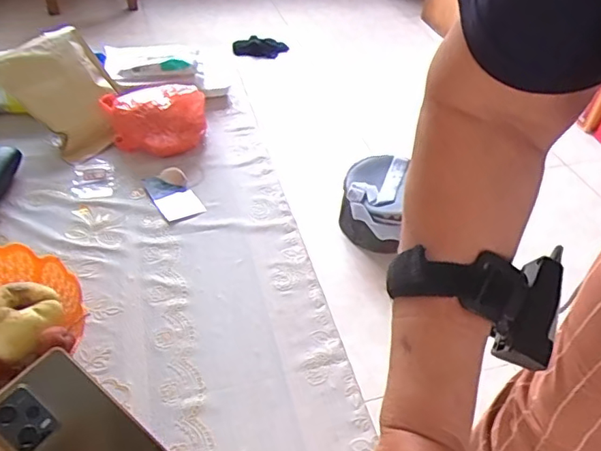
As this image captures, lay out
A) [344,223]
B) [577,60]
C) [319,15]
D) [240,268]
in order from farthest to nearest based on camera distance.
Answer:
[319,15], [344,223], [240,268], [577,60]

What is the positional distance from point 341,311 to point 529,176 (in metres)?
0.947

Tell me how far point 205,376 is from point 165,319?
8.3 cm

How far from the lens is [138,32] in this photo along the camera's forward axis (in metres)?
2.596

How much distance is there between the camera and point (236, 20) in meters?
2.642

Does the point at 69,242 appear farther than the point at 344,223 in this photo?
No

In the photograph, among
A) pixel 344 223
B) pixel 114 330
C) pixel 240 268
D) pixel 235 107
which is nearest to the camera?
pixel 114 330

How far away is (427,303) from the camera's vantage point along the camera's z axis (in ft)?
1.040

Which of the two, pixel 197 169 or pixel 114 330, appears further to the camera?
pixel 197 169

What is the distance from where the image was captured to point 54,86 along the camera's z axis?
30.83 inches

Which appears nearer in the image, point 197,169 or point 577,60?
point 577,60

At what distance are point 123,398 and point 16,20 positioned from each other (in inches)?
100.58

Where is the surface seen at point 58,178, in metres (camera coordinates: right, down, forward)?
(-0.325, -0.063, 0.722)

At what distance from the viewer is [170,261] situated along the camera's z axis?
619 mm

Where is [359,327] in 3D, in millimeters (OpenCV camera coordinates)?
(133, 229, 1211)

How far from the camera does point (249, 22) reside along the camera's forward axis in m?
2.653

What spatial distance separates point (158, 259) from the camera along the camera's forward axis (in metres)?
0.621

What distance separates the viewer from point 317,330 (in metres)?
0.555

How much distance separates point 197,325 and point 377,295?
78.9cm

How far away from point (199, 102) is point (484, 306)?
59.1 cm

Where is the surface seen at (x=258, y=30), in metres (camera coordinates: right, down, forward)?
(-0.203, -0.940, 2.599)

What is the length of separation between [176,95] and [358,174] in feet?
2.338

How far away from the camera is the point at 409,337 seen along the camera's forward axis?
0.320 m
